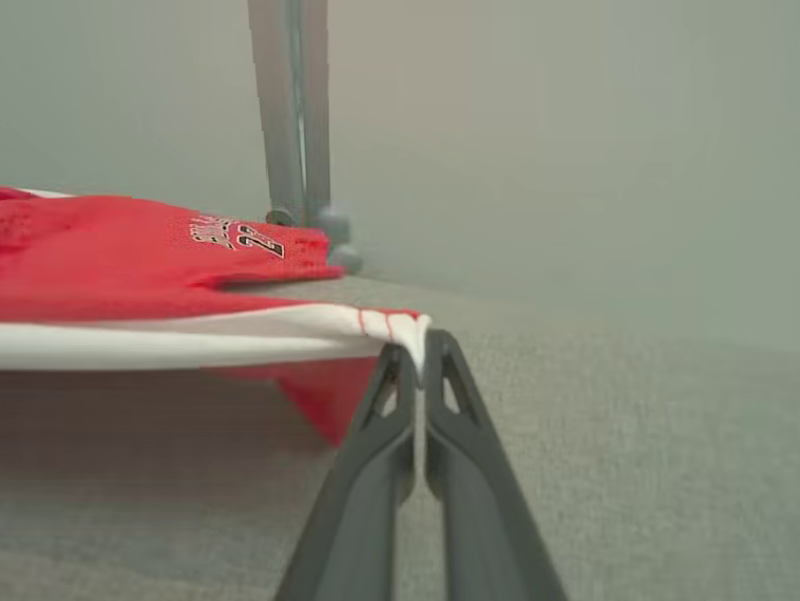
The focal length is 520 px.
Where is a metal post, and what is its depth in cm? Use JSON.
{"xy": [292, 87], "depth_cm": 53.8}
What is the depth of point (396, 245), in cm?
64.5
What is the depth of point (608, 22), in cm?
45.5
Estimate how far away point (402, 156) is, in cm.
56.9
